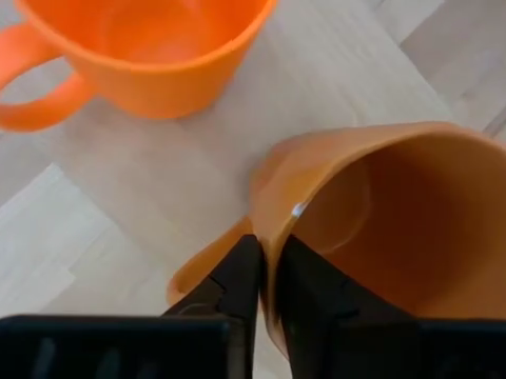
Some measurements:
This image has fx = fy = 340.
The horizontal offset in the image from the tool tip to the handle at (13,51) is 78 mm left.
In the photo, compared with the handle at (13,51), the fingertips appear lower.
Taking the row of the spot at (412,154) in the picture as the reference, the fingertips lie below it.
